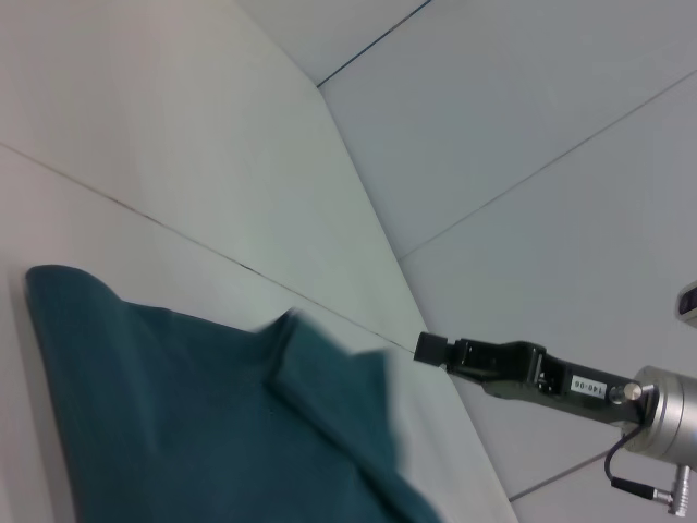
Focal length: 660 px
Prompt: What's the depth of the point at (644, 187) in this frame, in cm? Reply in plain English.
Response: Looking through the camera, the point at (644, 187) is about 87.8 cm away.

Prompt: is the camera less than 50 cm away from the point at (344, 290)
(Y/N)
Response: N

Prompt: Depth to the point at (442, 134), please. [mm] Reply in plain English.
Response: The distance from the camera to the point at (442, 134) is 1047 mm.

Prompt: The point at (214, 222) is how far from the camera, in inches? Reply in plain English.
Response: The point at (214, 222) lies at roughly 21.2 in from the camera.

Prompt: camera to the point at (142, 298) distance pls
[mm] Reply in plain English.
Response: The z-distance from the camera to the point at (142, 298) is 399 mm.

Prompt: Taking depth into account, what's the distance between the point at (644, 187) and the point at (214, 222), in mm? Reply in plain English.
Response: Measured in 3D, the distance from the point at (644, 187) to the point at (214, 222) is 608 mm.

